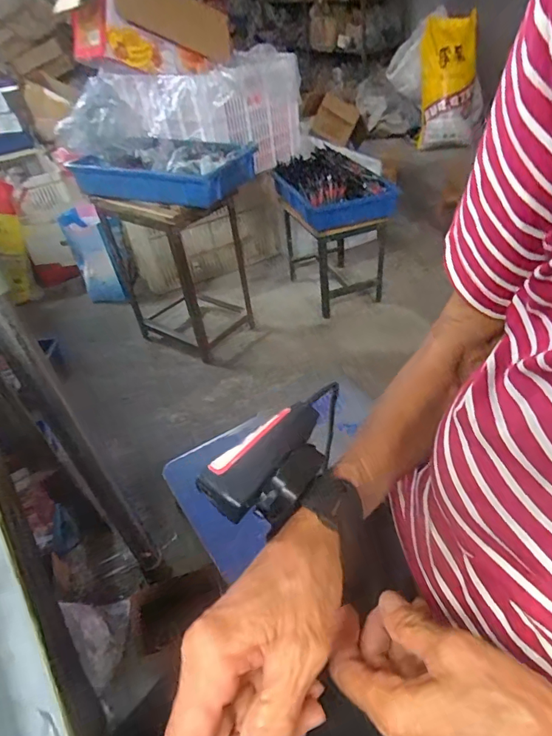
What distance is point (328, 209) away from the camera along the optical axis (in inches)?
53.03

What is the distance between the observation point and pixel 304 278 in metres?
1.818

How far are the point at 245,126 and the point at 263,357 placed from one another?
755 millimetres

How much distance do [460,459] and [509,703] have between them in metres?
0.109

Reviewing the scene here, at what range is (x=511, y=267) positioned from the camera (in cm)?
23.9

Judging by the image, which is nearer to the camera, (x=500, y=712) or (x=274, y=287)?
(x=500, y=712)

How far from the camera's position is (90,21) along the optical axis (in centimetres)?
145.1

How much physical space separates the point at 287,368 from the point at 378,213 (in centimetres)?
55.8

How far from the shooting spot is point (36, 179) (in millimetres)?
1919

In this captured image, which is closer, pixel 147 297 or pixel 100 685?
pixel 100 685

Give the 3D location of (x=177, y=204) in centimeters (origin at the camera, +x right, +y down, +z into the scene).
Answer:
(-23.8, -39.7, 120.3)

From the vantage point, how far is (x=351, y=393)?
1.058 metres

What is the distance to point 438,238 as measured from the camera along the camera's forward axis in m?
1.720

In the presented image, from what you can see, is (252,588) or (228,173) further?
(228,173)

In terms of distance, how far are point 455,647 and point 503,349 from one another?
6.13 inches

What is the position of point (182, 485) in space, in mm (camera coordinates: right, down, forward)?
(-185, 245, 919)

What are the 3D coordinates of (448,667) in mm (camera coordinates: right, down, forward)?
(79, 137, 187)

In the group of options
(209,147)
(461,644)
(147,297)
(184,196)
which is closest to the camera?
(461,644)

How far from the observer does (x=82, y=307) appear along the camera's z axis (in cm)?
180.3

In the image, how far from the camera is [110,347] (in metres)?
1.507

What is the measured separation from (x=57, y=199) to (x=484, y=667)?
2228mm

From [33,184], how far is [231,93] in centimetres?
92.9

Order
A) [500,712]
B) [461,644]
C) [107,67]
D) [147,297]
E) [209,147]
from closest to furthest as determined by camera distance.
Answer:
1. [500,712]
2. [461,644]
3. [209,147]
4. [107,67]
5. [147,297]
